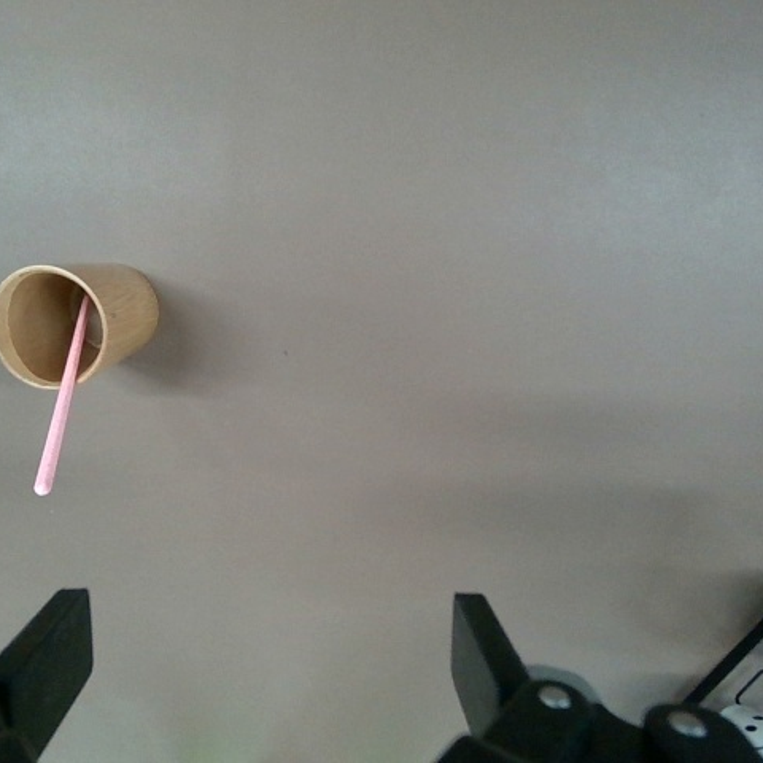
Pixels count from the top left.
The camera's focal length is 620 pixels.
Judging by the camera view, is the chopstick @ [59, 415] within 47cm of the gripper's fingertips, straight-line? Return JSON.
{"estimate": true}
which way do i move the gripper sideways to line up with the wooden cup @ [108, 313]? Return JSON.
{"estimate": "left"}
